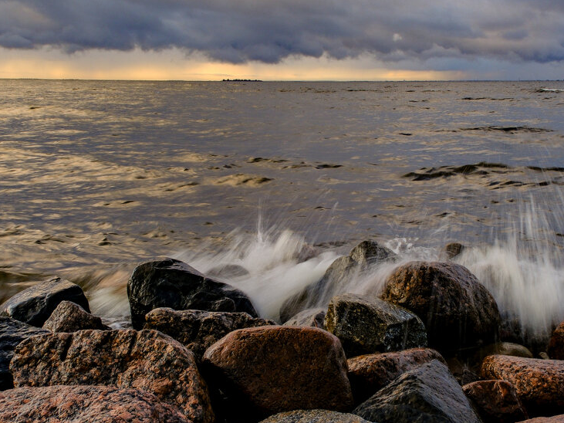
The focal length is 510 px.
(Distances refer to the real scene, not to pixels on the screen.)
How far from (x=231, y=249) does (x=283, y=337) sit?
5.17 m

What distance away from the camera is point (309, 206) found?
10.5 metres

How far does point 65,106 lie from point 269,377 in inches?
1715

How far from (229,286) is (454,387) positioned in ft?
8.99

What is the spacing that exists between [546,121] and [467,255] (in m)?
21.6

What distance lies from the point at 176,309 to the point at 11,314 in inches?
61.0

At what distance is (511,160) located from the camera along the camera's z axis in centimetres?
1459

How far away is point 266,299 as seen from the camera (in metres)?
5.90

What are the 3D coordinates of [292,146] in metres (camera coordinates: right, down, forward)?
(0.42, -2.40, 18.61)

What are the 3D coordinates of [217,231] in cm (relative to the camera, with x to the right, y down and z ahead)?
(-112, 36, 904)

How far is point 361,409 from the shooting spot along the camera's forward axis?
2629 mm

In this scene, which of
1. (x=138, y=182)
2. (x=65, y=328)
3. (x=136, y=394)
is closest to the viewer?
(x=136, y=394)

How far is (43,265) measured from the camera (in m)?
7.53

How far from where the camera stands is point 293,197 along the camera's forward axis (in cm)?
1126

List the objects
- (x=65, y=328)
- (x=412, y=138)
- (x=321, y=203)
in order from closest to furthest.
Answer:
(x=65, y=328) < (x=321, y=203) < (x=412, y=138)

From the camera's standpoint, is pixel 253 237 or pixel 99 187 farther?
pixel 99 187

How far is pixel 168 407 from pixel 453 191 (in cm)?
1012

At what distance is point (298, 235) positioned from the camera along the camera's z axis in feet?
27.9

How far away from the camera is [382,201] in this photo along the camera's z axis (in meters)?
10.6

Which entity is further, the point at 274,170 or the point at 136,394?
the point at 274,170

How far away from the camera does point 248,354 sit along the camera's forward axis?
2.92 metres

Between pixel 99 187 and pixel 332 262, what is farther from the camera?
pixel 99 187

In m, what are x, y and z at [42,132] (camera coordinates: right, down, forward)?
(-10.41, -3.46, 22.91)
